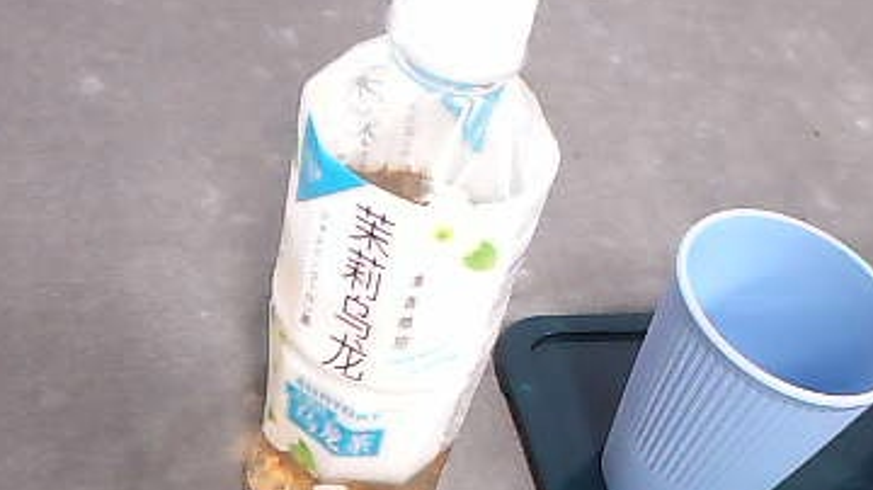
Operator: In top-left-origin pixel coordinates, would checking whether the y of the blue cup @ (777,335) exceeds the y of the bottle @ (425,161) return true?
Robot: yes
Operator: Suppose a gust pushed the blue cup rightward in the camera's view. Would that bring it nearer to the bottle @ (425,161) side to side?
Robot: no
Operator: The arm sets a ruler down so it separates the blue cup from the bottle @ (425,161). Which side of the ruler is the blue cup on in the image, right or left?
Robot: right
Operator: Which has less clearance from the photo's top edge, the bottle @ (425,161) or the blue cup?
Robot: the bottle
